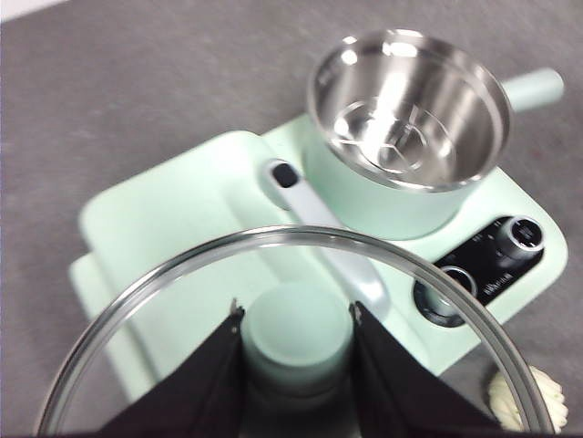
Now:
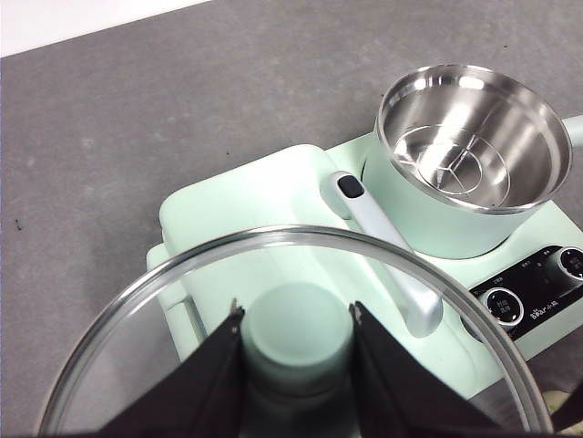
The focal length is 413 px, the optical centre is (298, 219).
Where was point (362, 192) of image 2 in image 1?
[297, 181]
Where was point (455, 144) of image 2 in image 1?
[396, 118]
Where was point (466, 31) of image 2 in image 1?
out of view
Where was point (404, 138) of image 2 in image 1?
[342, 115]
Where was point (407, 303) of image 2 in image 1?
[353, 292]
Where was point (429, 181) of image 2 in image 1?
[373, 160]
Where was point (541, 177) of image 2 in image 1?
[485, 145]
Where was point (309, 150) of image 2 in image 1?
[243, 136]
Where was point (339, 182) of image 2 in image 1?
[273, 171]
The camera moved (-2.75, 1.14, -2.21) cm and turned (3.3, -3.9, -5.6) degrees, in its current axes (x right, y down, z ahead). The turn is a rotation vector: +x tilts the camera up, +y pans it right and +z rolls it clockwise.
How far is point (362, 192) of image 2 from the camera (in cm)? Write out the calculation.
In image 1: (297, 181)
Lens distortion: small
Corrected for the turn = (297, 181) rotated by (-3.3, 3.9, 5.6) degrees = (328, 206)
Disparity in x = 328 - 362 = -34 px
Pixels from centre = 328 - 298 = 30 px
Depth = (focal length * move right - pixels from centre * move ahead) / disparity = (413 * (-2.75) - 30 * (-2.21)) / (-34) = (-1135.75 - (-66.3)) / (-34) = -1069.45 / (-34) = 31.5 cm
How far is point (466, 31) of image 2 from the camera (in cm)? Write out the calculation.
In image 1: out of view, so can't triangulate
Estimated depth ~ 63.5 cm
